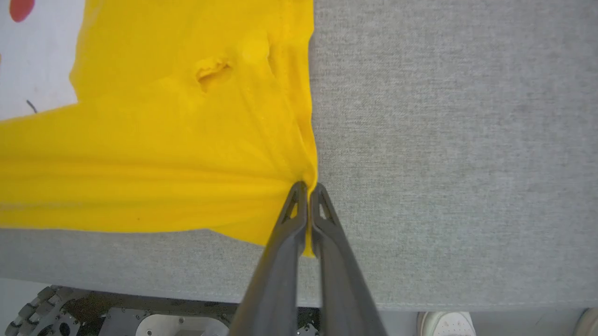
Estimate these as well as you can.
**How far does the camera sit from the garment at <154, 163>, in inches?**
The camera is 5.0 inches from the garment at <154, 163>.

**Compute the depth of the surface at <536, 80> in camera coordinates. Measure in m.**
That's 0.109 meters.

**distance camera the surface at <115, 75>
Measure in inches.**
It's roughly 5.1 inches from the lens.

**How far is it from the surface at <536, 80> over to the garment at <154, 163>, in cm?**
I get 20.3 centimeters.

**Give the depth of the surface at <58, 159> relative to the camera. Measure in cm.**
That's 13.5 centimeters.

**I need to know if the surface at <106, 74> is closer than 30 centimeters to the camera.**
Yes.

